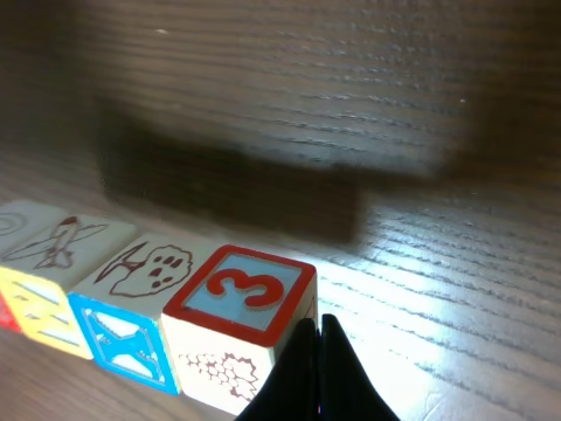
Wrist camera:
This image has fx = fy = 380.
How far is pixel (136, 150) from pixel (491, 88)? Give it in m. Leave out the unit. 0.133
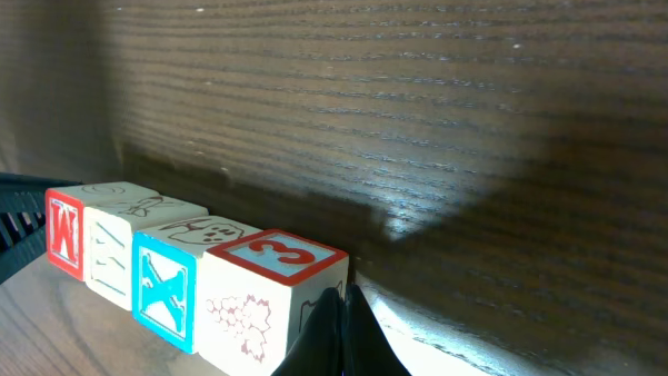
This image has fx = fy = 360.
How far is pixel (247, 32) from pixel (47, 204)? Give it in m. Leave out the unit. 0.102
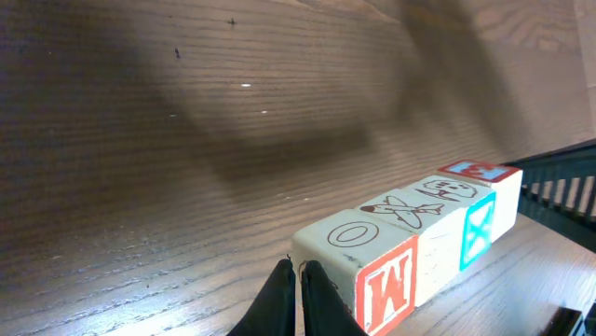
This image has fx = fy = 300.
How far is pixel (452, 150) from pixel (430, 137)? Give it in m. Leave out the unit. 0.039
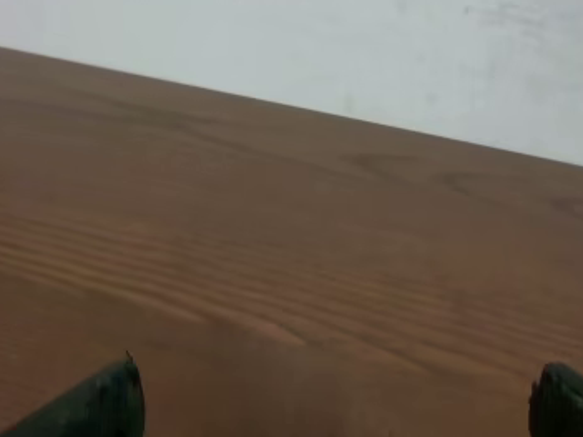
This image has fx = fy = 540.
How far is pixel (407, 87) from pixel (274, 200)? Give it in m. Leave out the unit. 0.225
